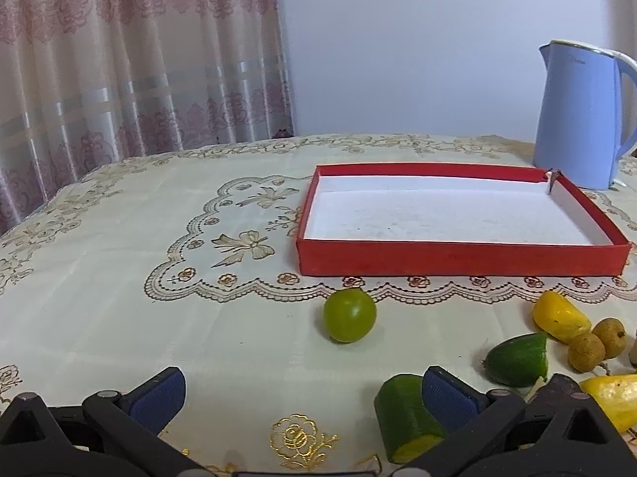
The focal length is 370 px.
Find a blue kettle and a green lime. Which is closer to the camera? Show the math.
Blue kettle: at (582, 116), depth ~ 39.0 cm
Green lime: at (350, 308), depth ~ 22.7 cm
Depths: 22.7 < 39.0
Answer: green lime
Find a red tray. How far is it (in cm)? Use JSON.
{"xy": [380, 218], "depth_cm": 36.9}
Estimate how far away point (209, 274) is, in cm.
31.6
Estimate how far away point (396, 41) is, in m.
1.036
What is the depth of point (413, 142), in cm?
61.2
